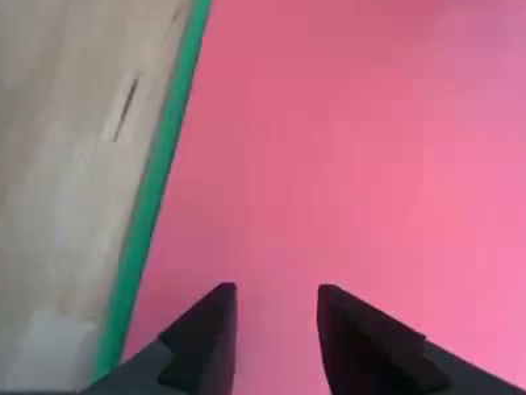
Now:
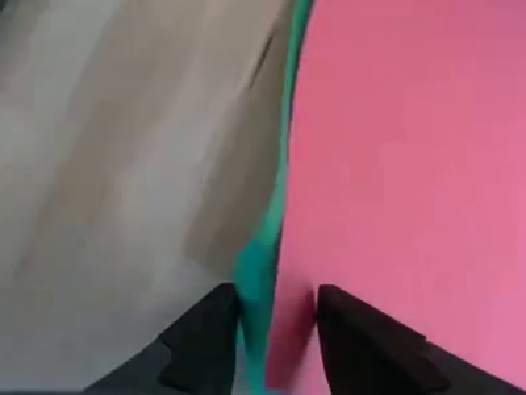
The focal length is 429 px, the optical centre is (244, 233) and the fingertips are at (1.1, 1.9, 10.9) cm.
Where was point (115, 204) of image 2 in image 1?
out of view
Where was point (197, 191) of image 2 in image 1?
[70, 242]
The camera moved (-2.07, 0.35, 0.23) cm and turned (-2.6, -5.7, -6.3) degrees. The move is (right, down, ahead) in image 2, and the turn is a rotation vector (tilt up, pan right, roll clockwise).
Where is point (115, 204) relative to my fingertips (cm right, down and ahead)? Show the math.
Same point in image 1: out of view, so can't triangulate
Depth by eye ≈ 9.9 cm
Right of the camera = (x - centre x) * depth / focal length = (115 - 244) * 9.9 / 429 = -3.0 cm
Down from the camera = (y - centre y) * depth / focal length = (204 - 233) * 9.9 / 429 = -0.7 cm
From the fingertips = (right, down, depth) - fingertips = (-3.0, -0.7, 9.9) - (1.1, 1.9, 10.9) = (-4.1, -2.6, -1.0) cm
Between the fingers? no
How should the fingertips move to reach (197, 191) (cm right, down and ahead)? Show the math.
Same point in image 1: (70, 242)
Lens distortion: small
With the camera's turn undone = (70, 242) rotated by (2.6, 5.7, 6.3) degrees = (119, 206)
Parallax in x = 119 - 197 = -78 px
Pixels from centre = 119 - 244 = -125 px
Depth = (focal length * move right - pixels from centre * move ahead) / parallax = (429 * (-2.07) - (-125) * 0.23) / (-78) = (-888.03 - (-28.75)) / (-78) = -859.28 / (-78) = 11.0 cm
Right of the camera = (x - centre x) * depth / focal length = (197 - 244) * 11.0 / 429 = -1.2 cm
Down from the camera = (y - centre y) * depth / focal length = (191 - 233) * 11.0 / 429 = -1.1 cm
From the fingertips = (right, down, depth) - fingertips = (-1.2, -1.1, 11.0) - (1.1, 1.9, 10.9) = (-2.3, -3.0, 0.1) cm
Between the fingers? no
